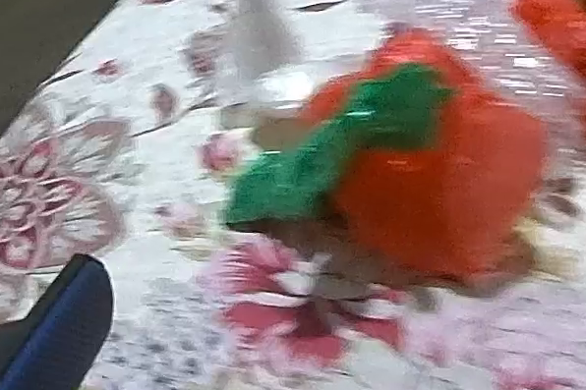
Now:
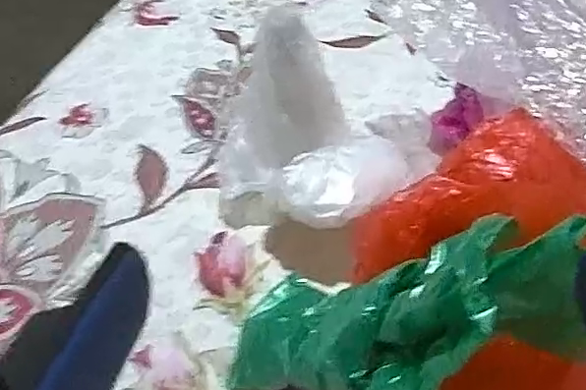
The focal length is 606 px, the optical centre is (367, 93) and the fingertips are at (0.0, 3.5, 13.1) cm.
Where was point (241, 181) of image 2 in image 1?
[230, 96]
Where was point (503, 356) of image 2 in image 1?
[395, 171]
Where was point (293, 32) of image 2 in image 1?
out of view
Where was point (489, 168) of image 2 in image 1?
[393, 62]
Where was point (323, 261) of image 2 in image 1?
[289, 141]
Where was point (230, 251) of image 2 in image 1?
[225, 144]
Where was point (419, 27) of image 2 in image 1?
out of view
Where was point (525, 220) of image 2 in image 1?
[396, 70]
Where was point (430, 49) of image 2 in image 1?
out of view
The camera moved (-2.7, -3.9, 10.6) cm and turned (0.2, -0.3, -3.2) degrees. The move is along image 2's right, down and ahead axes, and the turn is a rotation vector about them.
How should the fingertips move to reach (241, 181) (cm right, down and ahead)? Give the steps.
Same point in image 1: (230, 96)
Lens distortion: small
With the camera's turn undone = (230, 96) rotated by (-0.2, 0.3, 3.2) degrees = (233, 91)
Disparity in y = 91 − 181 = -90 px
Pixels from centre = 91 − 93 = -2 px
Depth = (focal length × move down − pixels from centre × move ahead) ÷ disparity = (606 × (-3.9) − (-2) × 10.6) ÷ (-90) = (-2363.4 − (-21.2)) ÷ (-90) = -2342.2 ÷ (-90) = 26.0 cm
Right of the camera ≈ -5.5 cm
Down from the camera ≈ 3.9 cm
From the fingertips = (right, down, depth) − fingertips = (-5.5, 3.9, 26.0) − (0.0, 3.5, 13.1) = (-5.5, 0.4, 12.9) cm
Would the fingertips close on that exact spot? no
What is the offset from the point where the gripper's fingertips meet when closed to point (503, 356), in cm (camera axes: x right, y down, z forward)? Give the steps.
Same point in image 1: (395, 171)
Lens distortion: too large to triangulate
Estimated depth ≈ 14.7 cm
Right of the camera ≈ 3.6 cm
Down from the camera ≈ 7.0 cm
From the fingertips = (right, down, depth) − fingertips = (3.6, 7.0, 14.7) − (0.0, 3.5, 13.1) = (3.6, 3.5, 1.6) cm
Would the fingertips close on that exact spot? no
